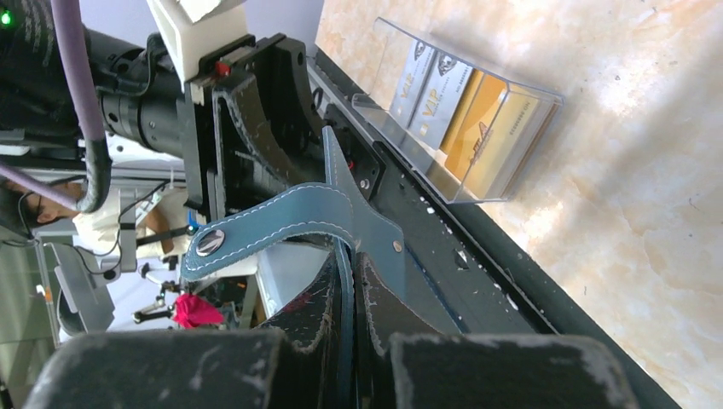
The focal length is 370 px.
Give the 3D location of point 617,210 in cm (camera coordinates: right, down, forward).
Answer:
(16.2, 0.2, 23.1)

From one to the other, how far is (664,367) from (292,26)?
73.0 centimetres

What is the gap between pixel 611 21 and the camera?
0.234 m

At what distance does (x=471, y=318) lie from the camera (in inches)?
13.18

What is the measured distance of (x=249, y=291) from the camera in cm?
333.3

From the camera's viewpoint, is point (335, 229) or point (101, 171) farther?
point (101, 171)

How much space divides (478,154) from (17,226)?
2.902ft

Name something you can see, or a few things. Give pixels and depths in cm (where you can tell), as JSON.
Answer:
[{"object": "clear box", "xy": [511, 80]}, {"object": "teal card holder", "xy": [280, 226], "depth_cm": 10.8}]

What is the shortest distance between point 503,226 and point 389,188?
0.576 ft

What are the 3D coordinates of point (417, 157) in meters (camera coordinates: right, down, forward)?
(0.056, -0.050, 0.373)

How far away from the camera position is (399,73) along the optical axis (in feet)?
1.440

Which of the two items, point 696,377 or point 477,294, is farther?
point 477,294

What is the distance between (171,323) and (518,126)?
318.0 cm

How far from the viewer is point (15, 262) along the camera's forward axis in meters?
3.700

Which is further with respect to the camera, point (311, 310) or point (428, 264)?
point (428, 264)

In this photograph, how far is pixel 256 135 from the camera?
7.19 inches

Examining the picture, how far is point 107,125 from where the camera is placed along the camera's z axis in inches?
8.47

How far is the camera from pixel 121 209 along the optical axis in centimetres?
75.4
